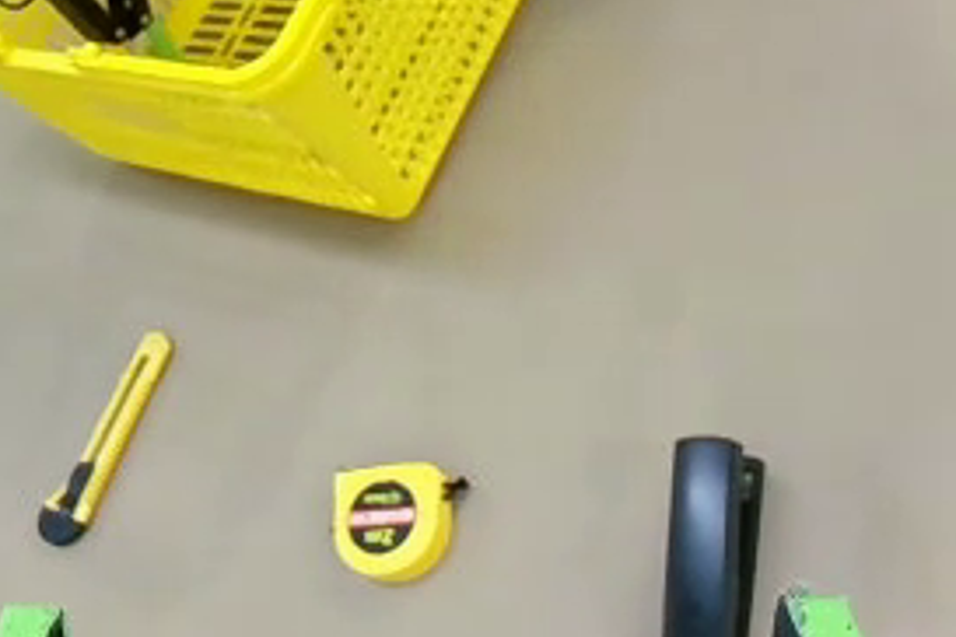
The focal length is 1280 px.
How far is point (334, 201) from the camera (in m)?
0.744
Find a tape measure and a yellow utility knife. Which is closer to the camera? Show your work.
Tape measure: at (390, 516), depth ≈ 62.5 cm
Yellow utility knife: at (71, 509), depth ≈ 73.2 cm
Compare the depths: 62.5 < 73.2
Answer: tape measure
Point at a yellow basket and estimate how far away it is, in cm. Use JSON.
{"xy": [320, 85], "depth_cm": 61.4}
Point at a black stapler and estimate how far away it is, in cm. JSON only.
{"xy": [716, 481], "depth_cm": 52.3}
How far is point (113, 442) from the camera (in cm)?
74.6
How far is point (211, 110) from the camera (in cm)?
66.3
